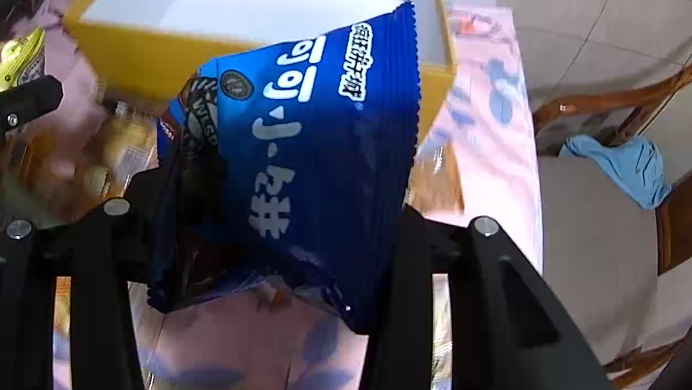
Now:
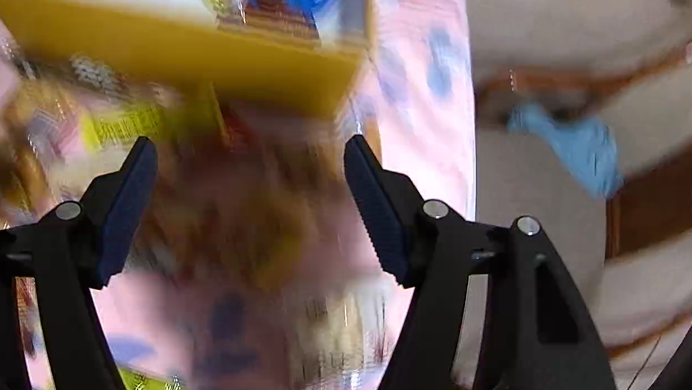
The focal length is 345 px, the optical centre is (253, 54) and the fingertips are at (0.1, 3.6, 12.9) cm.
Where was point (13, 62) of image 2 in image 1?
[98, 100]
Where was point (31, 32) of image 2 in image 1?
[116, 68]
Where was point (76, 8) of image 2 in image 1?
[159, 39]
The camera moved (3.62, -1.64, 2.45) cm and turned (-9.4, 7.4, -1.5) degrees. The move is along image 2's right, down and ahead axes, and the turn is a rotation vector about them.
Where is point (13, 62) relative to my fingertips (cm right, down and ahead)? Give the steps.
Match in image 1: (98, 100)
Lens distortion: too large to triangulate
Estimated depth: about 25.4 cm
Right of the camera: about -21.4 cm
Down from the camera: about 0.7 cm
Offset = (right, down, depth) - fingertips = (-21.4, 0.7, 25.4) - (0.1, 3.6, 12.9) = (-21.5, -2.9, 12.5) cm
Between the fingers? no
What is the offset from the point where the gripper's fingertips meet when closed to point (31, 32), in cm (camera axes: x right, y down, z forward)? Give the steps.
Match in image 1: (116, 68)
Lens distortion: too large to triangulate
Estimated depth: about 26.2 cm
Right of the camera: about -19.8 cm
Down from the camera: about -2.0 cm
Offset = (right, down, depth) - fingertips = (-19.8, -2.0, 26.2) - (0.1, 3.6, 12.9) = (-19.9, -5.6, 13.3) cm
Between the fingers? no
